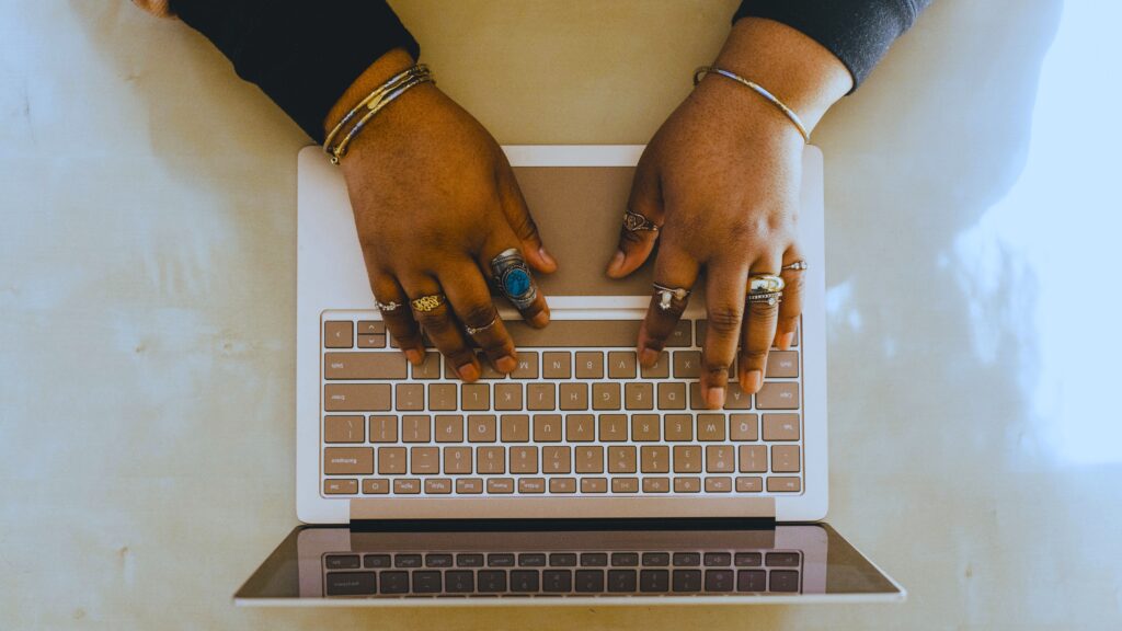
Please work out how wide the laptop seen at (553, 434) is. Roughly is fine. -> 0.30 m
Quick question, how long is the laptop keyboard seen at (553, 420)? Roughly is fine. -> 0.27 m
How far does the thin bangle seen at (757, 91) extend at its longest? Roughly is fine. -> 0.07 m
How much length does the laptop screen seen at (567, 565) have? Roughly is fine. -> 0.31 m
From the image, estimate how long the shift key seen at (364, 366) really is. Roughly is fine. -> 0.05 m
